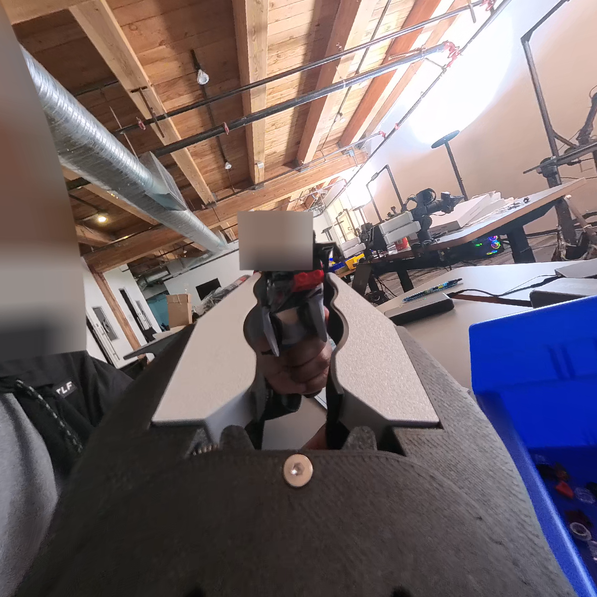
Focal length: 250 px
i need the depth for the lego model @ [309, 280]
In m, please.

about 0.134 meters

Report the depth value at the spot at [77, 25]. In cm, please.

about 196.1 centimeters

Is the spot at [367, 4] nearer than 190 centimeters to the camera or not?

no

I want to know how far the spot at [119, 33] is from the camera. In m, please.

about 1.884 meters

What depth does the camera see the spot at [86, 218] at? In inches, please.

about 181.5 inches

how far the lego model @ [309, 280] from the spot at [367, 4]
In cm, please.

about 386.1 centimeters

